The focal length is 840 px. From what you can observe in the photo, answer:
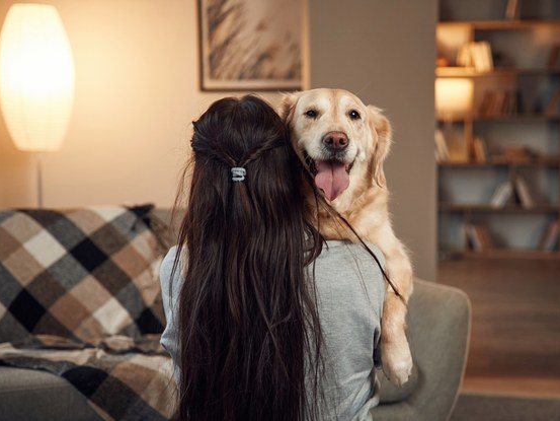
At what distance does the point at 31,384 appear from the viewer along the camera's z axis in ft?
8.22

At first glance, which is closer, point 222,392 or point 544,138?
point 222,392

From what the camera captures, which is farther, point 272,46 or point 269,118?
point 272,46

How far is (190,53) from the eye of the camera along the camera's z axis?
3877mm

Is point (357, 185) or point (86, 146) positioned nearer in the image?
point (357, 185)

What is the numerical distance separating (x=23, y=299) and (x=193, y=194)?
74.5 inches

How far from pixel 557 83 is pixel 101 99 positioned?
513 centimetres

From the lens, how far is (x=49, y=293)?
9.87 ft

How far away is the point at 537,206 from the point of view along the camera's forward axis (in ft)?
25.2

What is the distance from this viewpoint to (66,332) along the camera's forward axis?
9.83 feet

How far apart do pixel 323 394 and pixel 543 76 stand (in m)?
7.01

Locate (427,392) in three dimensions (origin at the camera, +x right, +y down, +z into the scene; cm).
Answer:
(46, 56, 262)

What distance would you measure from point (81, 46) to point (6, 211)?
1087 mm

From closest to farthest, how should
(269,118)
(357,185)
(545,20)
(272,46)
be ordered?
(269,118) < (357,185) < (272,46) < (545,20)

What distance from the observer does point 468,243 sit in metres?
7.87

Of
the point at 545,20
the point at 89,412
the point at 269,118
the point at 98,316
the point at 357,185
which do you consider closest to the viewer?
the point at 269,118

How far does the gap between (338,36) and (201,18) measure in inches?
30.4

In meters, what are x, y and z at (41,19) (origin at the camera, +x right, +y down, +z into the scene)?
(-1.00, -0.80, 3.53)

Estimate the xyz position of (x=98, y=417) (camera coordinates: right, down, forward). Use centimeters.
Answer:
(-54, 62, 253)

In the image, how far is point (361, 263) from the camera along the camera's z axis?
4.15ft

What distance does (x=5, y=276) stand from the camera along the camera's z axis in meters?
2.99

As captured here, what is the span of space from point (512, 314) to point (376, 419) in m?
2.88

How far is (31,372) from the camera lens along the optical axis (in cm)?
254
